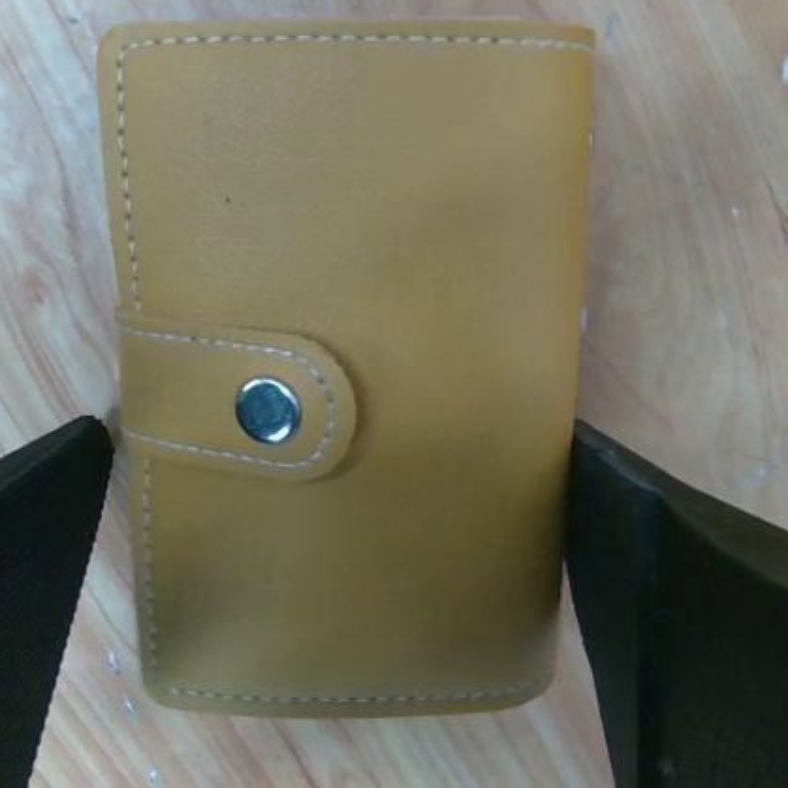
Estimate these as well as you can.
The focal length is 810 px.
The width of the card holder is 6.7 cm.
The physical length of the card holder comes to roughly 10.3 cm.
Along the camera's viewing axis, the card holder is 11.1 cm out.
